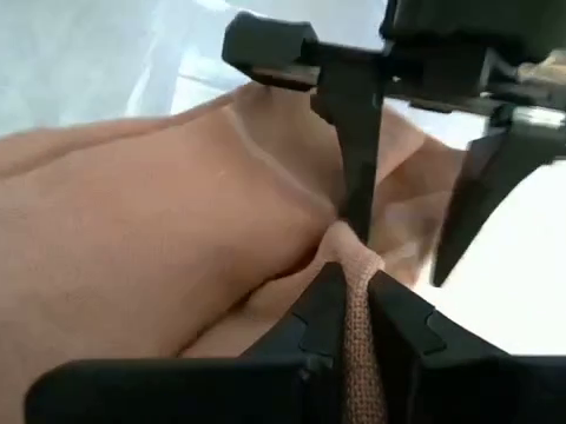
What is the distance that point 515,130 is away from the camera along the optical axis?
0.437 feet

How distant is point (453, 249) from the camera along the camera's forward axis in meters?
0.158

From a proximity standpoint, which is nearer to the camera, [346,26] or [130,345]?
[130,345]

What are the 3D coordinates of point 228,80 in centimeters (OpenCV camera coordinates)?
(-3.4, -8.3, 24.5)

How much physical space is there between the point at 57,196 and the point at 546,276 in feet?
0.989

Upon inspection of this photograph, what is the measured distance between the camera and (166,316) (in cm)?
15.6

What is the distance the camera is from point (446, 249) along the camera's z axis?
0.159 metres

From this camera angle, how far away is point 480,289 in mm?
231

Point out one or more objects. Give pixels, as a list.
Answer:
- pink towel (348, 254)

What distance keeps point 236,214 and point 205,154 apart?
0.121 feet

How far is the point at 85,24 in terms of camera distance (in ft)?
0.751

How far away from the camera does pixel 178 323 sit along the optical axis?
0.156 m

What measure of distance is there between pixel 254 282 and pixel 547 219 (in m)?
0.260

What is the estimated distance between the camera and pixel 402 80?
14.6 cm

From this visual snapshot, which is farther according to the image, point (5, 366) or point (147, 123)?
point (147, 123)

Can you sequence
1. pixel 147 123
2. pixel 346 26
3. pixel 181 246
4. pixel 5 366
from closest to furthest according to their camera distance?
1. pixel 5 366
2. pixel 181 246
3. pixel 147 123
4. pixel 346 26

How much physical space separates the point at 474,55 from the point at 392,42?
0.100 ft

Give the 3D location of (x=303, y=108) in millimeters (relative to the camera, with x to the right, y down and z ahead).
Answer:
(11, -53, 198)
